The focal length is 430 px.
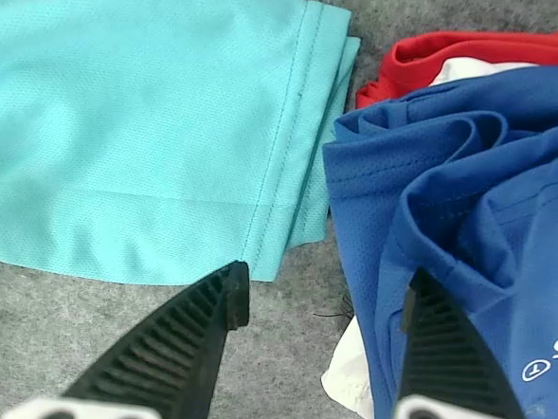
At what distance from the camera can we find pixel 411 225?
0.111m

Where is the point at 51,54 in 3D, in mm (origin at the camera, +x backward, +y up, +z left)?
(-189, 69, 101)

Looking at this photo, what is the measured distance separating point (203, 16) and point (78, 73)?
0.204 ft

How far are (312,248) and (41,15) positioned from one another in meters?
0.164

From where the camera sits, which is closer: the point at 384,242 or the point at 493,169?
the point at 493,169

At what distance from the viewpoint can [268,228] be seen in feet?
0.726

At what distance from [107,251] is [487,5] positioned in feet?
0.706

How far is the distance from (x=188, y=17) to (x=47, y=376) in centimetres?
22.1

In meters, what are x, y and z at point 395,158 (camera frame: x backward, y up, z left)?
(-0.128, 0.015, -0.035)

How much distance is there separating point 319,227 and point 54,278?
146 mm

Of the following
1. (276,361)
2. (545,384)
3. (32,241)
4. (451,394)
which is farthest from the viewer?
(276,361)

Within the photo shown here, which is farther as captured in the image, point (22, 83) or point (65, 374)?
point (65, 374)

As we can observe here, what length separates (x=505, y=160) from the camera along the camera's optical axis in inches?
4.52

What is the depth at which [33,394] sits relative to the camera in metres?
0.264

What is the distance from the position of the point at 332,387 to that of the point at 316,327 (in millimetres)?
43

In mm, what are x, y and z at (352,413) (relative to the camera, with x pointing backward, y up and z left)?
(-269, -127, -46)

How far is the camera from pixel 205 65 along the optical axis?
19.1cm

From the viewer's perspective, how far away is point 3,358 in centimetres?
25.3

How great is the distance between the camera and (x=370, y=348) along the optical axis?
146 mm

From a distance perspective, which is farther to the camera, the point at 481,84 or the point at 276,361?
the point at 276,361

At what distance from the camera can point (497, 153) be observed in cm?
11.4

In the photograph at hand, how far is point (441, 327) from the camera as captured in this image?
0.324 ft

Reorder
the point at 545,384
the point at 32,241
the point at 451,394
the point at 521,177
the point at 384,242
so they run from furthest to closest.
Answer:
the point at 32,241, the point at 545,384, the point at 384,242, the point at 521,177, the point at 451,394
